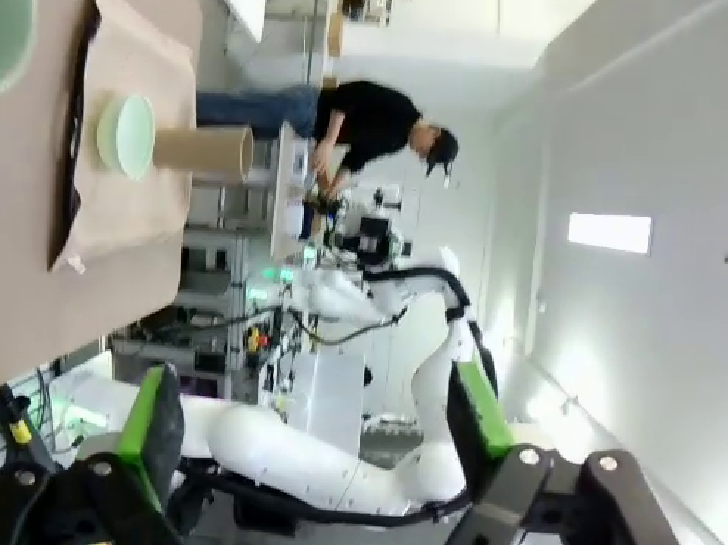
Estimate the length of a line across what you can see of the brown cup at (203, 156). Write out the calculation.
True size ≈ 7.4 cm
Edge pixels: (203, 128), (203, 174)
Size in the image = 174 - 128 = 46 px
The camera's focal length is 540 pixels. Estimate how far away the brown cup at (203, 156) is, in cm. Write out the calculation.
Distance = focal length * true size / size in the image = 540 * 7.4 / 46 = 86.9 cm
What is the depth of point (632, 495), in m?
0.084
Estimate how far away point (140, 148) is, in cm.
69.1
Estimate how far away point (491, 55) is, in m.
4.083
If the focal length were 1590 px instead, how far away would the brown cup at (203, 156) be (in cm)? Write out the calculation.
Distance = focal length * true size / size in the image = 1590 * 7.4 / 46 = 255.8 cm
